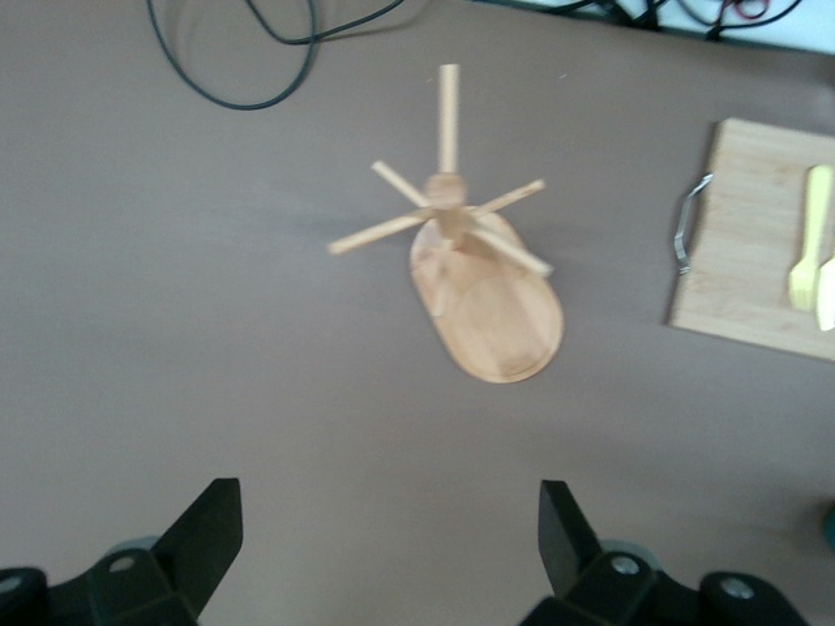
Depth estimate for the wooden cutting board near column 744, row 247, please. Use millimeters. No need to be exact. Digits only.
565
